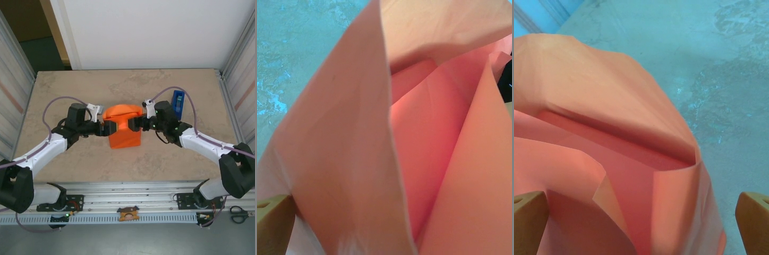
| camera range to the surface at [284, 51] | 9.8 inches. |
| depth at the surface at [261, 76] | 8.8 inches. |
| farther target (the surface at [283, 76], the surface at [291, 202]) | The surface at [283, 76]. |
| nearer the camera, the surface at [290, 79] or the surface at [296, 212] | The surface at [296, 212]. |
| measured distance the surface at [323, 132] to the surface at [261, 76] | 7.6 inches. |
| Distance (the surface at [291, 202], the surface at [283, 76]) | 7.6 inches. |
